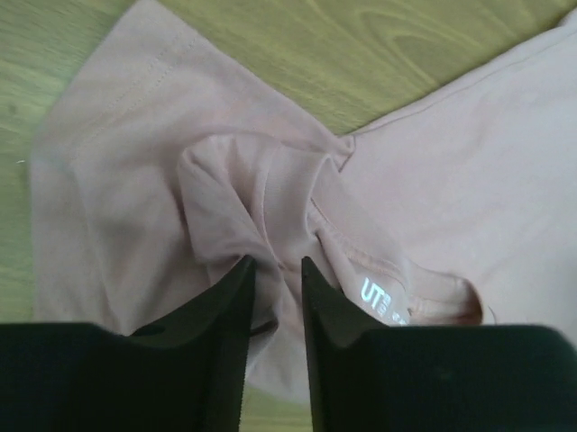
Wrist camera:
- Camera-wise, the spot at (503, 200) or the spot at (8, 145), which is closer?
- the spot at (8, 145)
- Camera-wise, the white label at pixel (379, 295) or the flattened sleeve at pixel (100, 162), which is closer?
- the flattened sleeve
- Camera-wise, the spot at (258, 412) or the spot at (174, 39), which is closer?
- the spot at (174, 39)
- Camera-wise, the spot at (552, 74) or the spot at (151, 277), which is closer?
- the spot at (151, 277)
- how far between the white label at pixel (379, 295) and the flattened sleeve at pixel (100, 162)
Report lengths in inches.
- 5.6in
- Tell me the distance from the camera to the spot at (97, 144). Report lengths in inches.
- 5.8in
